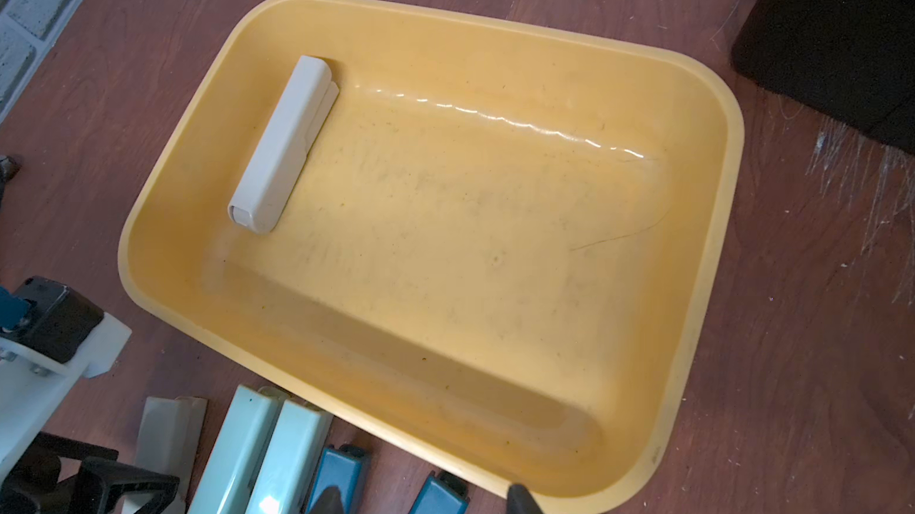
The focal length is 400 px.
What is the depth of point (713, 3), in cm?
31.5
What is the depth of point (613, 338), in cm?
26.0
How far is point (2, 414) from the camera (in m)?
0.19
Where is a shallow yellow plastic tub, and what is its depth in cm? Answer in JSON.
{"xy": [471, 289], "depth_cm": 28.5}
